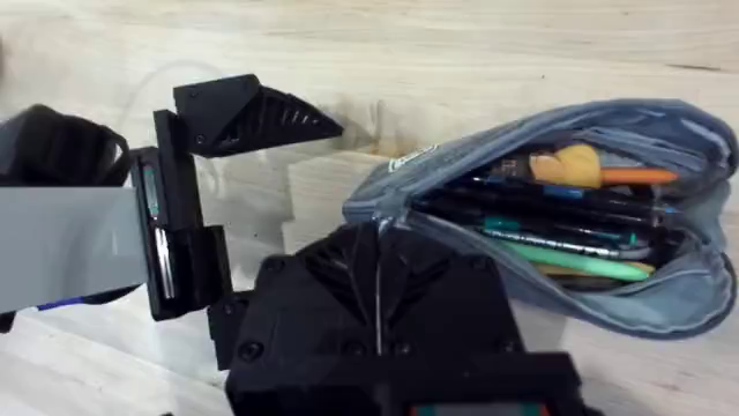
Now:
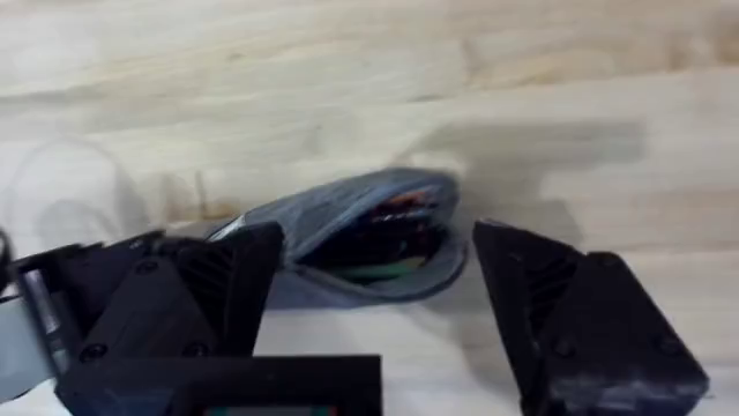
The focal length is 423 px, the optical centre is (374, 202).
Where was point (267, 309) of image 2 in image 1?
hidden
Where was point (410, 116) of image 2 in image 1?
[669, 85]
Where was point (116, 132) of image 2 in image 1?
[299, 40]
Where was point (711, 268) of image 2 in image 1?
out of view
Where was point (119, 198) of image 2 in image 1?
hidden
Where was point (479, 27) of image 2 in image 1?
out of view
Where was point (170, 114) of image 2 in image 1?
[366, 32]
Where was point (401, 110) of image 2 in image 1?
[658, 76]
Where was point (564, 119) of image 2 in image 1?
out of view
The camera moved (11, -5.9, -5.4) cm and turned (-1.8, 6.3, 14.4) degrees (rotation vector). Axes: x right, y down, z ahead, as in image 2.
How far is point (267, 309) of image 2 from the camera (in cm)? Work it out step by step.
Same point in image 1: hidden, so can't triangulate
Depth: about 38.5 cm
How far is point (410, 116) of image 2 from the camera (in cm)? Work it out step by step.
Same point in image 1: (669, 85)
Lens distortion: small
With the camera's turn undone = (669, 85) rotated by (1.8, -6.3, -14.4) degrees = (571, 18)
Parallax in x = 571 - 410 = 161 px
Pixels from centre = 571 - 374 = 197 px
Depth = (focal length * move right - pixels from centre * move ahead) / parallax = (423 * 11 - 197 * (-5.4)) / 161 = (4653 - (-1063.8)) / 161 = 5716.8 / 161 = 35.5 cm
